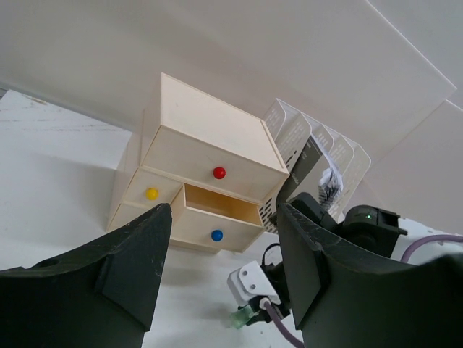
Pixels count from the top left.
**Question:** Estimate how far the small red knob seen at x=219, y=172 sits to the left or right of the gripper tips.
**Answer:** left by 1.5 centimeters

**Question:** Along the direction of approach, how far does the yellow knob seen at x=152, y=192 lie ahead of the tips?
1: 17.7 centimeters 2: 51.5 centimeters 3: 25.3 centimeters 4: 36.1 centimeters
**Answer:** 1

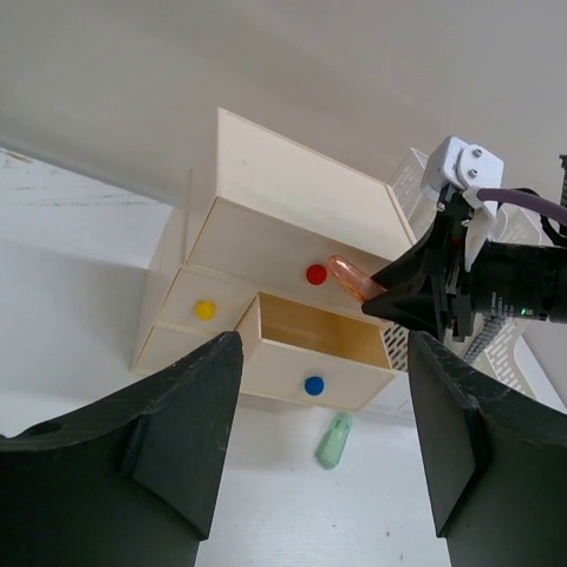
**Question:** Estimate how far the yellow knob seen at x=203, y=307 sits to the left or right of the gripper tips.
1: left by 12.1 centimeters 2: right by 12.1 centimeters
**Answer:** 1

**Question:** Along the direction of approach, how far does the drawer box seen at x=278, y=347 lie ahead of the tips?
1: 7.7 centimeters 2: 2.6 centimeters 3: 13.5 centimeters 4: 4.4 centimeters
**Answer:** 3

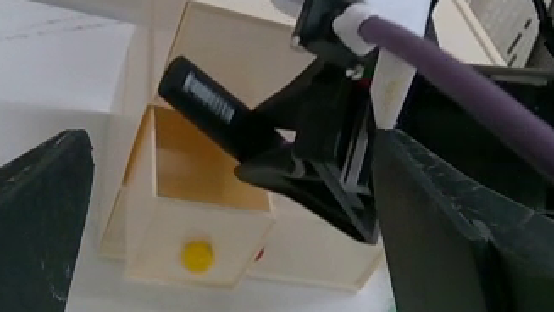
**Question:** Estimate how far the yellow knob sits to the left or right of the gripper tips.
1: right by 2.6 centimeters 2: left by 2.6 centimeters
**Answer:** 2

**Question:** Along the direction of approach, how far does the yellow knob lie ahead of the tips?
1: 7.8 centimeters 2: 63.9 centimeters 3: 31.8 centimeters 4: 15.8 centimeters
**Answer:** 1

